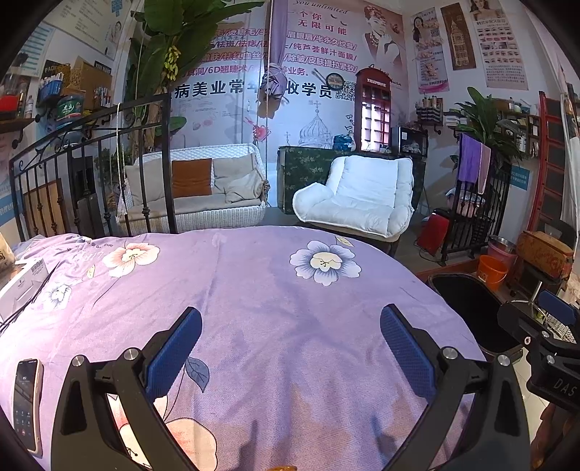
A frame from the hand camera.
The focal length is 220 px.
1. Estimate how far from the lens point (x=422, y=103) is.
219 centimetres
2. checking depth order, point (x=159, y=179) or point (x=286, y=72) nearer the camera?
point (x=159, y=179)
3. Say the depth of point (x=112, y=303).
28 centimetres
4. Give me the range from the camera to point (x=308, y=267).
43 centimetres
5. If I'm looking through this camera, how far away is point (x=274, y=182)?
262 centimetres
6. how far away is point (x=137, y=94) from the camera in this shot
132 centimetres
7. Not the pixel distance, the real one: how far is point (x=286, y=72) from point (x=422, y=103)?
186 centimetres
